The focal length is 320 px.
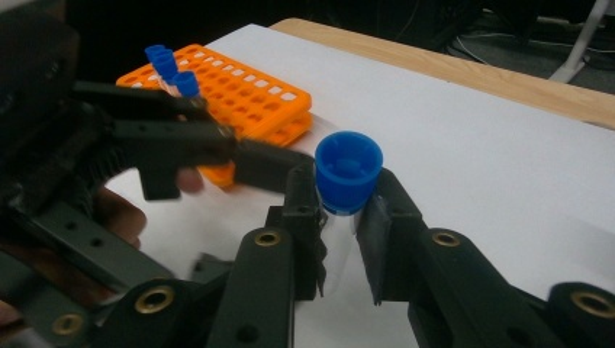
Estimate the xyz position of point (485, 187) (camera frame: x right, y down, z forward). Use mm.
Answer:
(150, 11, 263)

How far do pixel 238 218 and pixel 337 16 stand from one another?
1447 mm

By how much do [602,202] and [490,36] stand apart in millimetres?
1801

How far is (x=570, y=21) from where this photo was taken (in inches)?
62.82

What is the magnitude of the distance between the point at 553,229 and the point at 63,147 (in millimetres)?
294

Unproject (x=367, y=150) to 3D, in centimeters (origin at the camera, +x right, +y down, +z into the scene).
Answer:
(1.4, -0.6, 7.2)

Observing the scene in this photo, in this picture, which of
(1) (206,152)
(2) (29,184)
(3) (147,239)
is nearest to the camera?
(2) (29,184)

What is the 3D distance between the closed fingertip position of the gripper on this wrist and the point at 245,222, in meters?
0.174

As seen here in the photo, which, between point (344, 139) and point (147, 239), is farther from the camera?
point (147, 239)

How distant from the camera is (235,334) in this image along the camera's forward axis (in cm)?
4.6

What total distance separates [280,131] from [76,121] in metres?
0.209

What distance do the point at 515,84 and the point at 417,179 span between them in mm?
224

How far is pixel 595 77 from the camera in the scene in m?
1.308

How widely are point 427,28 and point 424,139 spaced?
1.370 meters

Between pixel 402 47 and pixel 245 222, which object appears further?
pixel 402 47

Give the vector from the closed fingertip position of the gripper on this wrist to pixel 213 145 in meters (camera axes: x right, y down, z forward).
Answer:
(-0.055, -0.023, 0.043)

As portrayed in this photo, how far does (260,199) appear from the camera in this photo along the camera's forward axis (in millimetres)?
288

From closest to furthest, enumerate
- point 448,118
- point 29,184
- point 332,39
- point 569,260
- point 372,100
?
point 29,184, point 569,260, point 448,118, point 372,100, point 332,39

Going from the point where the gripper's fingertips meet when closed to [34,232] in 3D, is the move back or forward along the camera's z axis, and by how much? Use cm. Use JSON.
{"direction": "back", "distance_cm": 2.0}

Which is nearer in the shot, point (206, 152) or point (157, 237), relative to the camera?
point (206, 152)

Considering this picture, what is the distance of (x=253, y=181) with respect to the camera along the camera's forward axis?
0.167 metres

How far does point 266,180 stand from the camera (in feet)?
0.545

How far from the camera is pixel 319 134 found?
341mm

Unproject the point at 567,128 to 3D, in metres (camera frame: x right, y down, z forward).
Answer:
(0.248, -0.044, 0.296)

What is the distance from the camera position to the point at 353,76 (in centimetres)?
41.5

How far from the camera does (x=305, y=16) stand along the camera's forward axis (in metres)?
1.531

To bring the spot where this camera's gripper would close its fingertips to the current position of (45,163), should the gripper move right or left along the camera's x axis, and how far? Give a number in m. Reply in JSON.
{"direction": "left", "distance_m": 0.093}
